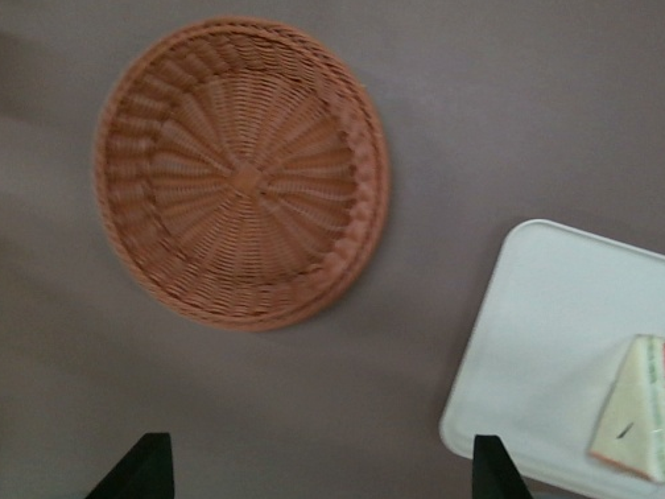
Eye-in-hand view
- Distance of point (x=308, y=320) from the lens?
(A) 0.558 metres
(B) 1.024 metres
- A
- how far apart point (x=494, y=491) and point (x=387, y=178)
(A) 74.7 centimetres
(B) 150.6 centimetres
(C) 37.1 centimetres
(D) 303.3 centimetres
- C
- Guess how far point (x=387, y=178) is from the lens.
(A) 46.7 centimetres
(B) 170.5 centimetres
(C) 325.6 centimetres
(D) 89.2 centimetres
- A
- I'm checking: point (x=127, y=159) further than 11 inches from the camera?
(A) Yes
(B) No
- A
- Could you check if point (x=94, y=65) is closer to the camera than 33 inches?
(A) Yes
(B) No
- A
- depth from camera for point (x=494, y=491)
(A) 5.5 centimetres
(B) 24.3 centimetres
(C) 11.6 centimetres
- C
